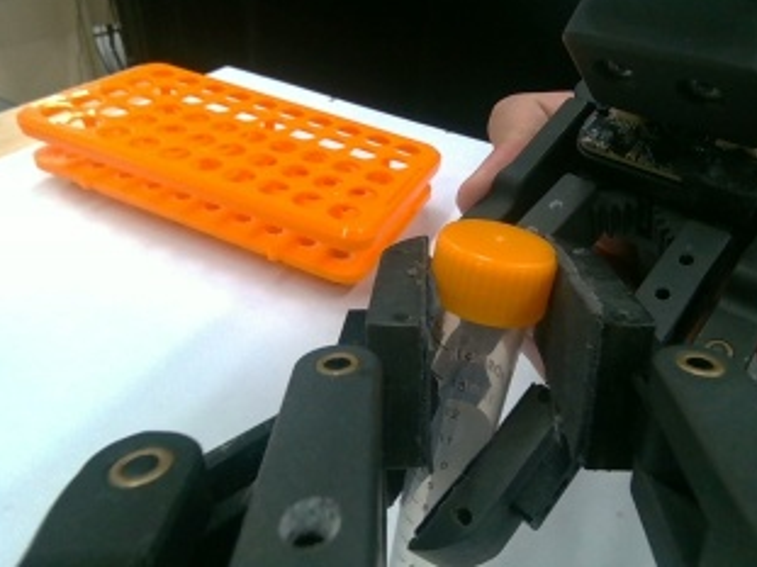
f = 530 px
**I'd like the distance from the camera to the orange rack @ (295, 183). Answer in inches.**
Approximately 12 inches.

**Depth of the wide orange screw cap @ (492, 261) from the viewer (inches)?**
3 inches or so.

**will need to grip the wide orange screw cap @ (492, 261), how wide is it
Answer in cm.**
Something like 2 centimeters.

